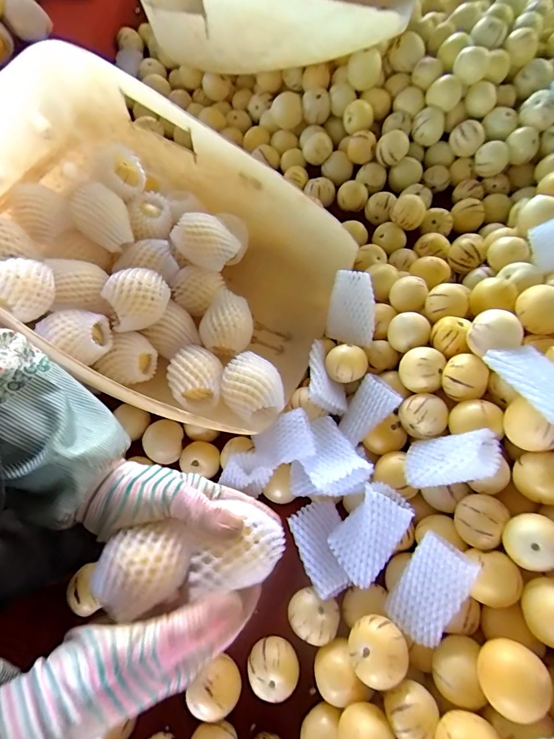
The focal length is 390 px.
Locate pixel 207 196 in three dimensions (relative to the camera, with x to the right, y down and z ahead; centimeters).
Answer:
(-10.2, -25.3, 57.1)

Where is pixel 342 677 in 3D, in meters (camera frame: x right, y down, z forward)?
(0.059, 0.281, 0.356)

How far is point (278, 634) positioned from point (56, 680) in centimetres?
22.7

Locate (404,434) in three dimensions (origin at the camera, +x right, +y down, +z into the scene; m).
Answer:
(0.145, 0.074, 0.445)

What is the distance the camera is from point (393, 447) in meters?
0.44

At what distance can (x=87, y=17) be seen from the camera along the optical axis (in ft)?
2.64

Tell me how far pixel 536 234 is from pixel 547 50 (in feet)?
1.77

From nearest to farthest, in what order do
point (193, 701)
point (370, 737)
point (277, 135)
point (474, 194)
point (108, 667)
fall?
point (108, 667), point (370, 737), point (193, 701), point (474, 194), point (277, 135)

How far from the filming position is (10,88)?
436mm

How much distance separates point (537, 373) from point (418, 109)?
541mm

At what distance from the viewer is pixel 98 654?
0.24m

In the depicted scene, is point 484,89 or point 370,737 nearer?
point 370,737

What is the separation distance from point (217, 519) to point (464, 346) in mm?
315

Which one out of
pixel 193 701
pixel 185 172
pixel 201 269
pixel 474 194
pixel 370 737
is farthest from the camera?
pixel 474 194

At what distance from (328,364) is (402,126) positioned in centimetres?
47.2

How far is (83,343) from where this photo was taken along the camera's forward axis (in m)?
0.41

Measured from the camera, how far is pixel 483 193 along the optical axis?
25.52 inches

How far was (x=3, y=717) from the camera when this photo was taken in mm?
219

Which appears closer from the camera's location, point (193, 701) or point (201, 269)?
point (193, 701)

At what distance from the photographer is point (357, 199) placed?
64.9 cm

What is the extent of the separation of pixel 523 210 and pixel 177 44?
60.7 centimetres

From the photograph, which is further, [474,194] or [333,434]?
[474,194]

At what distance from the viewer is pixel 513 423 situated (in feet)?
1.21
